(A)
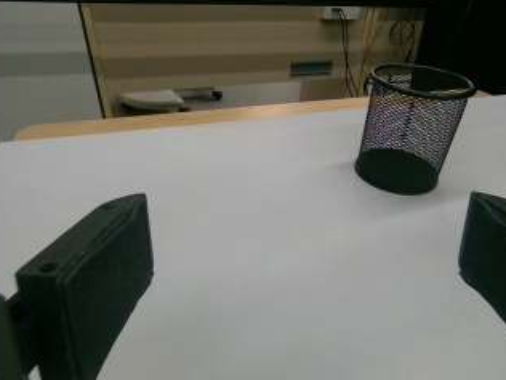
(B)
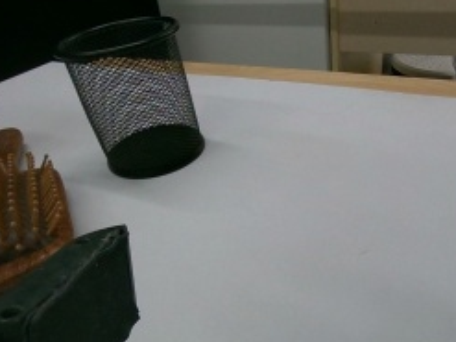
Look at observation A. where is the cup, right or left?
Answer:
right
